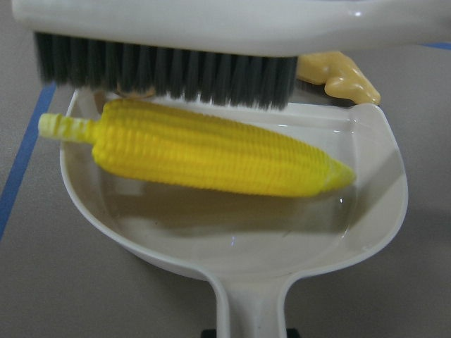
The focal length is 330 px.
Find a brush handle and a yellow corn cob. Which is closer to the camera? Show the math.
Brush handle: at (331, 24), depth ≈ 15.0 cm
Yellow corn cob: at (146, 141), depth ≈ 17.6 cm
Comparison: 15.0 < 17.6
Closer: brush handle
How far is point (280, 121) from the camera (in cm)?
27.7
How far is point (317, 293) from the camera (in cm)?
22.2
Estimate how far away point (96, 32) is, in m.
0.14
